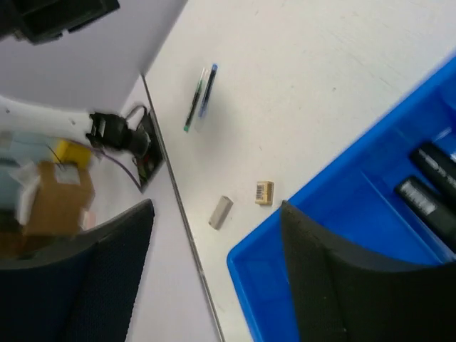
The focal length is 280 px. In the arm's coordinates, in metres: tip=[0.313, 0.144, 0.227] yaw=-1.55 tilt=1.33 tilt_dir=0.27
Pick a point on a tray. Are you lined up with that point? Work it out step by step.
Tray: at (263, 284)
Where the gripper would land if lowered straight down: (367, 239)
Gap right in the image ~ -0.106 m
Gap up in the image ~ -0.047 m
Image right, in the arm's axes = (cos(yaw), sin(yaw)) = (cos(-1.55), sin(-1.55)) = (0.021, -1.000)
Image up, in the arm's axes = (-sin(yaw), cos(yaw)) = (1.000, 0.021)
Move = gap right * image right + gap up * image up = -0.106 * (0.021, -1.000) + (-0.047) * (1.000, 0.021) = (-0.049, 0.105) m
Target = tip + move = (0.313, 0.144) + (-0.049, 0.105) = (0.264, 0.249) m
Distance to move = sqrt((-0.049)**2 + 0.105**2) = 0.116 m
Lined up (within 0.02 m)? 0.116 >= 0.02, so no
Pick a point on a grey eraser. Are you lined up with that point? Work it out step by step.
Grey eraser: at (220, 211)
Where the gripper would land if lowered straight down: (367, 239)
Gap right in the image ~ -0.222 m
Gap up in the image ~ 0.061 m
Image right, in the arm's axes = (cos(yaw), sin(yaw)) = (cos(-1.55), sin(-1.55)) = (0.021, -1.000)
Image up, in the arm's axes = (-sin(yaw), cos(yaw)) = (1.000, 0.021)
Move = gap right * image right + gap up * image up = -0.222 * (0.021, -1.000) + 0.061 * (1.000, 0.021) = (0.056, 0.223) m
Target = tip + move = (0.313, 0.144) + (0.056, 0.223) = (0.369, 0.367) m
Distance to move = sqrt(0.056**2 + 0.223**2) = 0.230 m
Lined up (within 0.02 m)? 0.230 >= 0.02, so no
